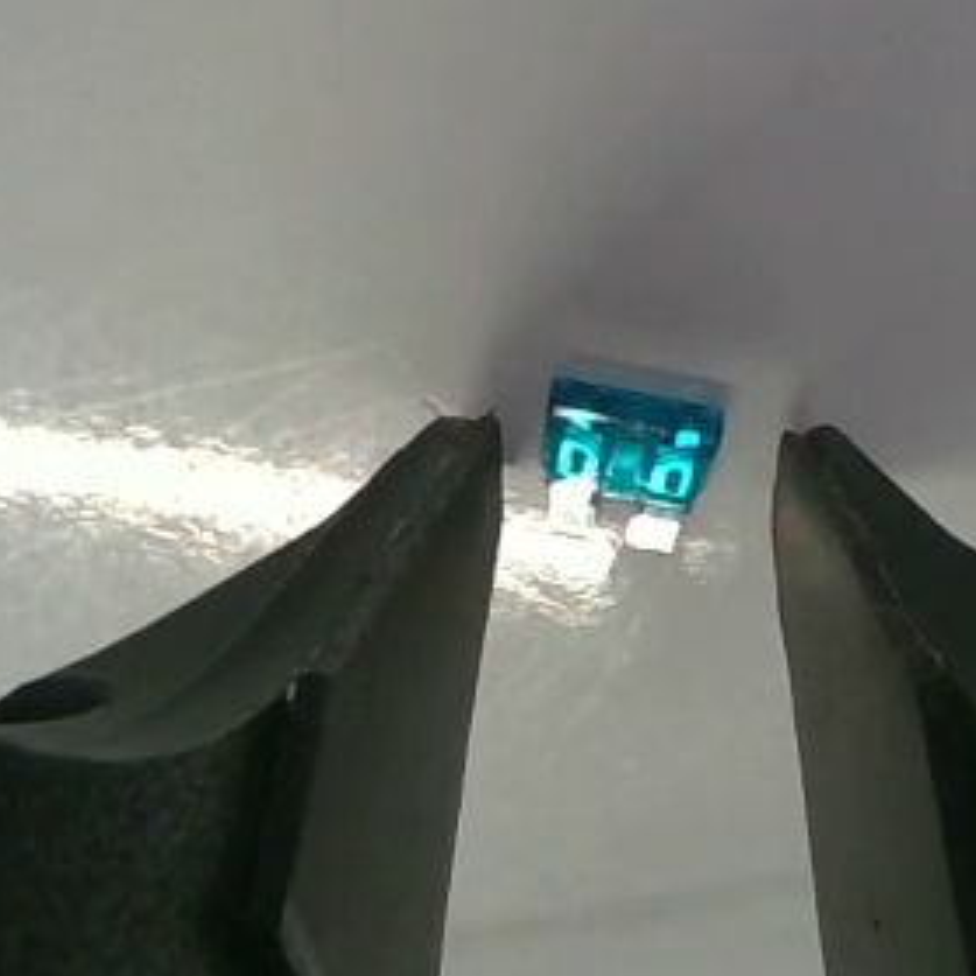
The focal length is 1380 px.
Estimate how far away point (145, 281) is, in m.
0.15
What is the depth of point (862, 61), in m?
0.14
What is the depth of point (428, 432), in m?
0.14
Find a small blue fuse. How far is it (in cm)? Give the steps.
Position in the image: (631, 435)
Endpoints: (547, 419), (715, 454)
Apparent span = sqrt((715 - 547)^2 + (454 - 419)^2) = 172 px
True span: about 1.9 cm
Distance = focal length * true span / apparent span = 1380 * 1.9 / 172 = 15.2 cm
